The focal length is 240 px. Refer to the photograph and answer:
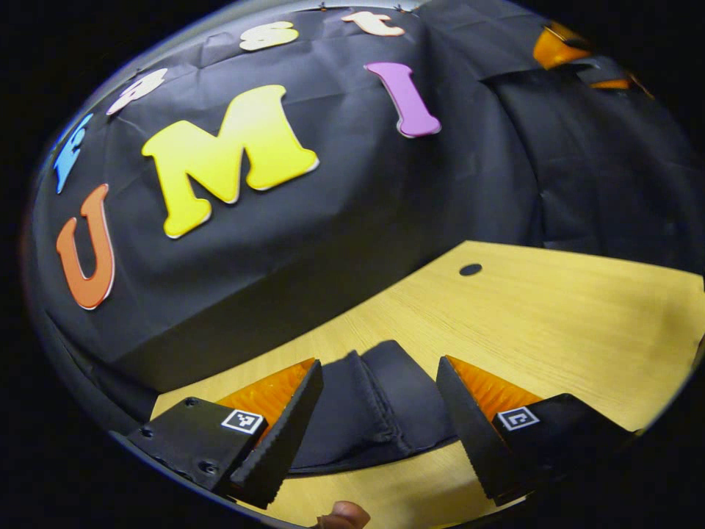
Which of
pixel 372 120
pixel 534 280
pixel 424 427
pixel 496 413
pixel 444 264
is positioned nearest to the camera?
pixel 496 413

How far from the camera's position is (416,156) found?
47.9 cm

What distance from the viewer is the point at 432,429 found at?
182 millimetres

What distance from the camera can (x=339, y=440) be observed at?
0.678 ft

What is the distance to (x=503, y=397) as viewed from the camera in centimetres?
7.4

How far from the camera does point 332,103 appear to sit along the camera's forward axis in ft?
1.267

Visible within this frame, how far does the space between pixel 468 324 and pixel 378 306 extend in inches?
8.04

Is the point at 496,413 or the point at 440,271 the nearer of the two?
the point at 496,413

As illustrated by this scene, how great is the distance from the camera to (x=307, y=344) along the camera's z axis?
44.2 cm

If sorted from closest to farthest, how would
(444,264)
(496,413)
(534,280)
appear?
(496,413) → (534,280) → (444,264)

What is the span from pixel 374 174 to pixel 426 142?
0.592 feet

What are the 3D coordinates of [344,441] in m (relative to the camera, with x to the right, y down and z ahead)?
(-0.019, 0.235, 0.204)

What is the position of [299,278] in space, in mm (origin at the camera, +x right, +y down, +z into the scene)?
(-103, 29, 449)

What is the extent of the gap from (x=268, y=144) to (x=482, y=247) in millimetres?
553

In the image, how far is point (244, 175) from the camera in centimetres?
36.9

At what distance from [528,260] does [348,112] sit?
1.717 feet

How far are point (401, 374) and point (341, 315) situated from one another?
0.237 metres

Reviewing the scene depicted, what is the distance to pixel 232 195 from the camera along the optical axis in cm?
36.9

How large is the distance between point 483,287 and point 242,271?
1.471ft

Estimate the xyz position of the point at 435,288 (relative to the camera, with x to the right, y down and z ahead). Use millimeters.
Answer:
(169, 55, 454)

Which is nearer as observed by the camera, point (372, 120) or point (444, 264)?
point (372, 120)

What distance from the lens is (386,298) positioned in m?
0.499
